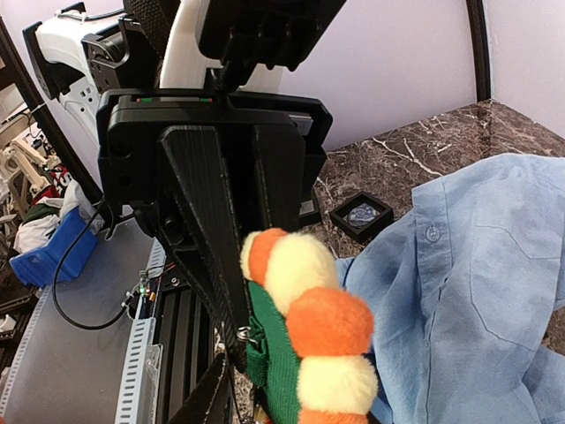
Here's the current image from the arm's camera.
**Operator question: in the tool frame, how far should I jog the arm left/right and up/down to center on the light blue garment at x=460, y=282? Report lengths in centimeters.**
It's 11.9 cm right and 2.5 cm down.

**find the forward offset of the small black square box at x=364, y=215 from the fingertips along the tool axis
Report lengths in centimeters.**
Something like 31.8 cm.

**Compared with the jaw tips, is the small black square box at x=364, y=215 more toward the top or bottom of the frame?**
The small black square box at x=364, y=215 is closer to the top edge than the jaw tips.

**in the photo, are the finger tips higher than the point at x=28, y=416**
Yes.

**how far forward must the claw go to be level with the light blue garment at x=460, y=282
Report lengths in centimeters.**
7.0 cm or so.

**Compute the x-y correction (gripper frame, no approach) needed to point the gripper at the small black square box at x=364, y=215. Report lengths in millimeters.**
Shift 128 mm right and 100 mm down.

